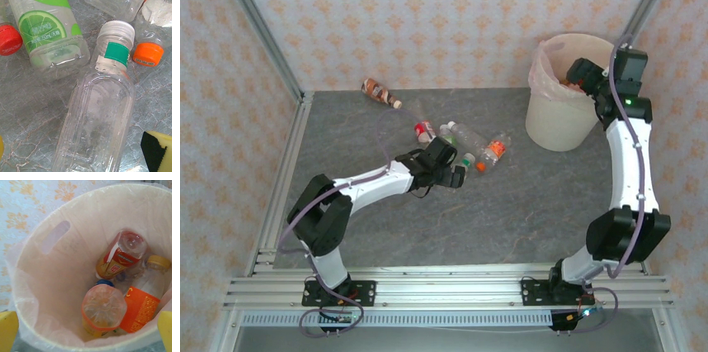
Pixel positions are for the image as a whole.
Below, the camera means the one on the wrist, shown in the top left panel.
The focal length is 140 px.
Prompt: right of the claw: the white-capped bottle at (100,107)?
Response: Yes

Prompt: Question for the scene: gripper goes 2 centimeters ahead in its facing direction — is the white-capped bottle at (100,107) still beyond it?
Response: Yes

